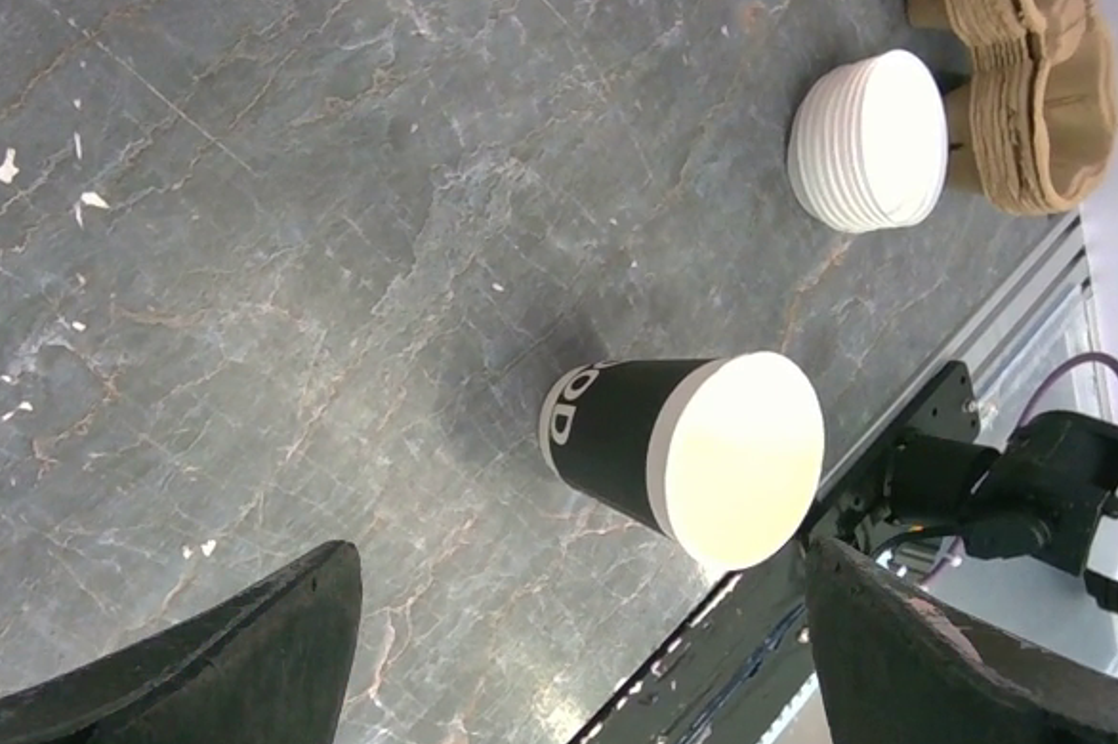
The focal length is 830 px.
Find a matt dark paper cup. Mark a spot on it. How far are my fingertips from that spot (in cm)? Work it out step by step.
Where the fingertips would meet: at (578, 554), depth ≈ 14.9 cm
Matt dark paper cup: at (680, 437), depth ≈ 30.4 cm
Ahead = object depth − fingertip depth = 30.4 − 14.9 = 15.5 cm
Right of the fingertips ≈ 3.5 cm
Down from the fingertips ≈ -2.3 cm
Total distance = √(ahead² + right² + down²) = √(15.5² + 3.5² + (-2.3)²) = 16.1 cm
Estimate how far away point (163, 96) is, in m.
0.282
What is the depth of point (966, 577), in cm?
67.0
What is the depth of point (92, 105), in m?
0.271
